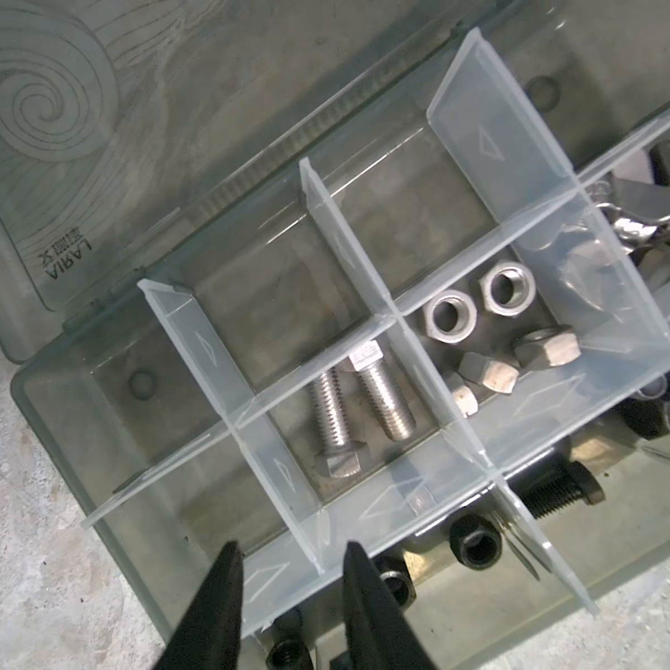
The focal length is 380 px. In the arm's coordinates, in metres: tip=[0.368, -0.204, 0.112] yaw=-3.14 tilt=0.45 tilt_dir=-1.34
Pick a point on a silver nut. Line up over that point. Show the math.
Silver nut: pixel (546, 347)
Where the gripper would land: (309, 442)
Error right in the image ~ 0.104 m
Error up in the image ~ 0.047 m
Image right, in the arm's axes = (cos(yaw), sin(yaw)) = (cos(-3.14), sin(-3.14)) = (-1.000, -0.002)
Image up, in the arm's axes = (-sin(yaw), cos(yaw)) = (0.002, -1.000)
Move = error right * image right + error up * image up = 0.104 * (-1.000, -0.002) + 0.047 * (0.002, -1.000) = (-0.104, -0.047) m
Target = tip + move = (0.368, -0.204) + (-0.104, -0.047) = (0.264, -0.251) m
Length of the move = sqrt((-0.104)**2 + (-0.047)**2) = 0.114 m
Lined up before the move (within 0.02 m)? 0.114 >= 0.02, so no
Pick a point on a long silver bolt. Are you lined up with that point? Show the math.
Long silver bolt: pixel (364, 361)
Where the gripper would land: (309, 442)
Error right in the image ~ 0.026 m
Error up in the image ~ 0.041 m
Image right, in the arm's axes = (cos(yaw), sin(yaw)) = (cos(-3.14), sin(-3.14)) = (-1.000, -0.002)
Image up, in the arm's axes = (-sin(yaw), cos(yaw)) = (0.002, -1.000)
Move = error right * image right + error up * image up = 0.026 * (-1.000, -0.002) + 0.041 * (0.002, -1.000) = (-0.026, -0.041) m
Target = tip + move = (0.368, -0.204) + (-0.026, -0.041) = (0.342, -0.245) m
Length of the move = sqrt((-0.026)**2 + (-0.041)**2) = 0.049 m
Lined up (within 0.02 m)? 0.049 >= 0.02, so no
